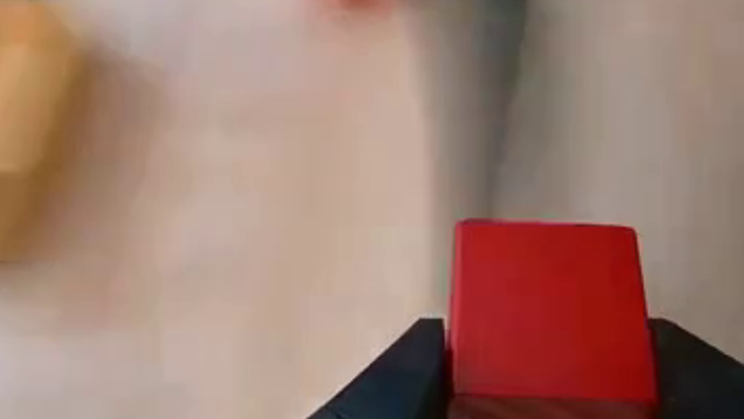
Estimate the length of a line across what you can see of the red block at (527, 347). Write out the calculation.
Physical size ≈ 2.7 cm
Opposite edges: (449, 346), (650, 349)
Size in the image = √((650 - 449)² + (349 - 346)²) = 201 px
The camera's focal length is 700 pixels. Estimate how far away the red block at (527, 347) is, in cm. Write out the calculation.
Distance from the camera = focal length · physical size / size in the image = 700 · 2.7 / 201 = 9.4 cm
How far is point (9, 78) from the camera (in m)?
0.368
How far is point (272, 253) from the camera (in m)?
0.285
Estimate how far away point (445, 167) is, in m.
0.278
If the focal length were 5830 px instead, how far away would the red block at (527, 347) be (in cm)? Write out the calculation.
Distance from the camera = focal length · physical size / size in the image = 5830 · 2.7 / 201 = 78.3 cm
